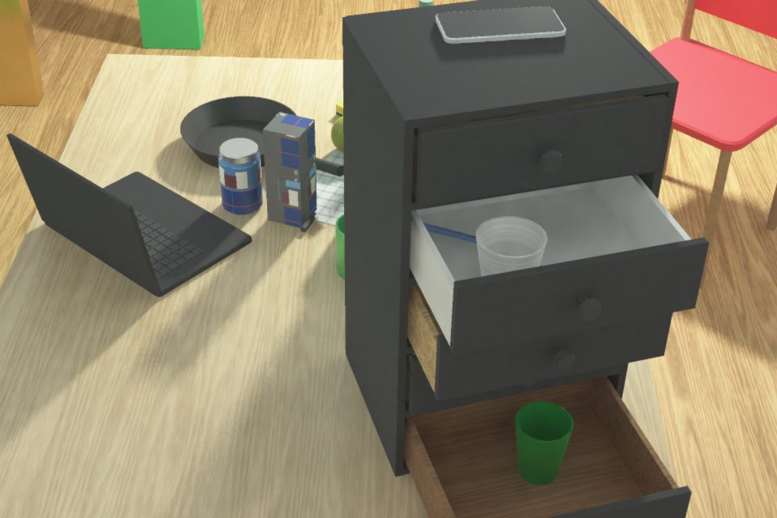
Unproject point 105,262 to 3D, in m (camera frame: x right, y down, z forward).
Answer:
(-0.499, 0.006, 2.130)

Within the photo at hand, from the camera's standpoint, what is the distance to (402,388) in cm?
164.0

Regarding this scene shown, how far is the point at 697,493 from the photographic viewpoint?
2.662 metres

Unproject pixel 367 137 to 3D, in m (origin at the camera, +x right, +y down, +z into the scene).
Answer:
(-0.028, -0.158, 1.571)

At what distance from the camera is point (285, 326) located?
2.005m

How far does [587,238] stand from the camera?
159.8 cm

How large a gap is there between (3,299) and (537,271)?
3.497 feet

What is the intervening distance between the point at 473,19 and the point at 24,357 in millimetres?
912

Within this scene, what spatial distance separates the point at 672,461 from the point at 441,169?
1540 mm

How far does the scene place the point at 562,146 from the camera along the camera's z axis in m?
1.459

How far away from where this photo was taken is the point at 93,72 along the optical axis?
414.8cm

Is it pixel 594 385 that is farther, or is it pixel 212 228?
pixel 212 228

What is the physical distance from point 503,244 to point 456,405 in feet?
0.900

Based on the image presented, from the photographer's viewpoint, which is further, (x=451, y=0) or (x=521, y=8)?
(x=451, y=0)

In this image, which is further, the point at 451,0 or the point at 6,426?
the point at 451,0

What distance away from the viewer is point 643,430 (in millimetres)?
1824

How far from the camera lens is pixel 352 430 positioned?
1815 mm

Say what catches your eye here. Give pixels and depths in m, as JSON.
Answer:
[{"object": "laptop", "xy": [114, 226], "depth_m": 1.996}]
